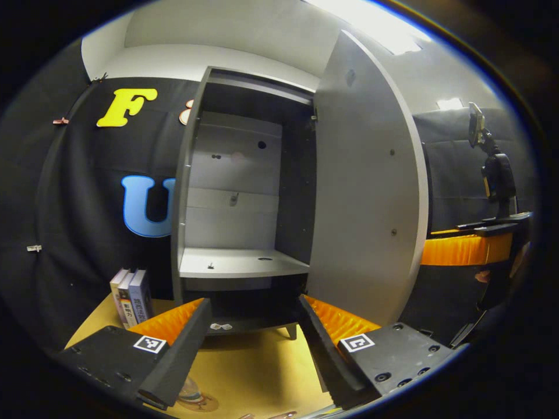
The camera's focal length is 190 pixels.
Checking the point at 163,119 against the point at 212,256, the one with less depth is the point at 212,256.
Ranking the point at 110,224 and the point at 244,354 by depth, the farther comes out as the point at 110,224.
From the camera's viewpoint, the farther of the point at 283,254 and the point at 409,223 is the point at 283,254.
